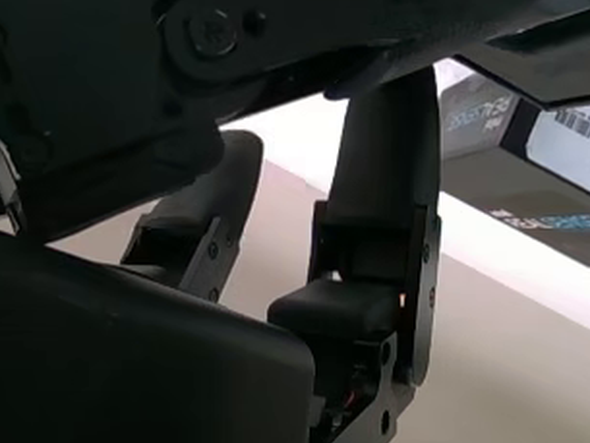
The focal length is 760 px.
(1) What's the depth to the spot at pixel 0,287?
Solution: 2.4 inches
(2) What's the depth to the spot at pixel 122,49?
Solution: 3.2 inches
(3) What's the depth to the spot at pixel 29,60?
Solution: 3.0 inches
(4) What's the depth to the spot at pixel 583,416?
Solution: 31.9 inches
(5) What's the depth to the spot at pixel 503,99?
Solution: 9.7 inches
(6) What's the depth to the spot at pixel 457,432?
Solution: 31.4 inches
